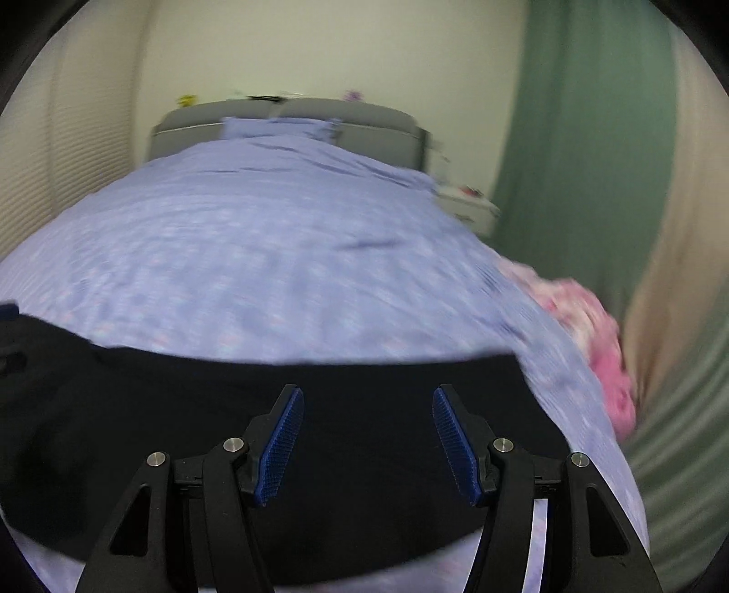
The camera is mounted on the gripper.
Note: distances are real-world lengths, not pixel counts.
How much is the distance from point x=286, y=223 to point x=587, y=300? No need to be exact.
39 inches
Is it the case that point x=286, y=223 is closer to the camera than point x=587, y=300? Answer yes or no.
Yes
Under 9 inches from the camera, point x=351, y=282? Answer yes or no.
No
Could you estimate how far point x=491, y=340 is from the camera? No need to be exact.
15 inches
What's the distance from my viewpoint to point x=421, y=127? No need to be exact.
63 inches
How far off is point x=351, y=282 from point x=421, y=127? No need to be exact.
68 inches
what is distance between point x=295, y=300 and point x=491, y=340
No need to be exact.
11 inches
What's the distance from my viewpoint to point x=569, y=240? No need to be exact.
40 inches
